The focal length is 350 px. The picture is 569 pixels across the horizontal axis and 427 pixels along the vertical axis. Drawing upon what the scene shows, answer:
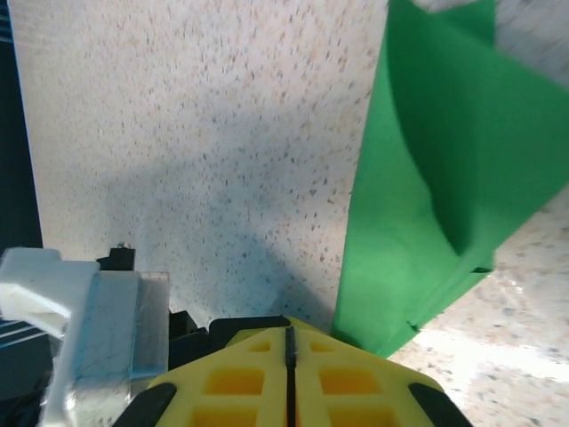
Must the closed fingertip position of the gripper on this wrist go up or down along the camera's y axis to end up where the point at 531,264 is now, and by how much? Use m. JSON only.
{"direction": "up", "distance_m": 0.018}

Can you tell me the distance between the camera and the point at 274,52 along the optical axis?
18.5 cm

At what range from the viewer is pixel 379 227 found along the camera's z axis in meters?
0.151

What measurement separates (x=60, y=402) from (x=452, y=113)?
0.504 ft

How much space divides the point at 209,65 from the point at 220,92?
0.022m

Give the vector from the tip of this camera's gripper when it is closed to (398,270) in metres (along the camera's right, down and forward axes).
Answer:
(0.046, -0.012, 0.054)

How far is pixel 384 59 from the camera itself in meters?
0.138

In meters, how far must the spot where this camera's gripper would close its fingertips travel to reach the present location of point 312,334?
0.012

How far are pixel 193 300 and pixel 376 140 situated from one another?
0.195 meters

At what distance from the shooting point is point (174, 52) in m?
0.250

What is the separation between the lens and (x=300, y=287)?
193 millimetres

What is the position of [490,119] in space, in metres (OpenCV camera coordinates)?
(0.069, -0.033, 0.116)

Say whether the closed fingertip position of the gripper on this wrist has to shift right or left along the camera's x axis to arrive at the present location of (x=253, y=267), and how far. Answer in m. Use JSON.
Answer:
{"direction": "left", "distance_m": 0.021}

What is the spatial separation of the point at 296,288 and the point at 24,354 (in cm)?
70.3

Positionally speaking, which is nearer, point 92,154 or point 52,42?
point 92,154

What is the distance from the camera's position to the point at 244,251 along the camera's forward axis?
223 mm

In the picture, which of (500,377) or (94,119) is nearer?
(500,377)

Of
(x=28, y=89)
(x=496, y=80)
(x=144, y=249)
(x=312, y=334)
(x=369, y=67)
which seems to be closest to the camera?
(x=312, y=334)

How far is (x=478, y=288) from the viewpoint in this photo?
12.9cm

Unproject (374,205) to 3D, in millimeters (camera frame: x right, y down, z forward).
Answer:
(39, -5, 151)

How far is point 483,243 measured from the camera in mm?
124

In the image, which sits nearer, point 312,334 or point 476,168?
point 312,334

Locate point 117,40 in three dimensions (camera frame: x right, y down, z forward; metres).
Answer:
(-0.152, -0.159, 0.311)

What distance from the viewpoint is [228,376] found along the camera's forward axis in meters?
0.071

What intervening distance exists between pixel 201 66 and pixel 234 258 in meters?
0.129

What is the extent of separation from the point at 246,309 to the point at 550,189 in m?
0.176

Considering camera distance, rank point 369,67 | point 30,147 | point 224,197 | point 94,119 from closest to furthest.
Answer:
point 369,67, point 224,197, point 94,119, point 30,147
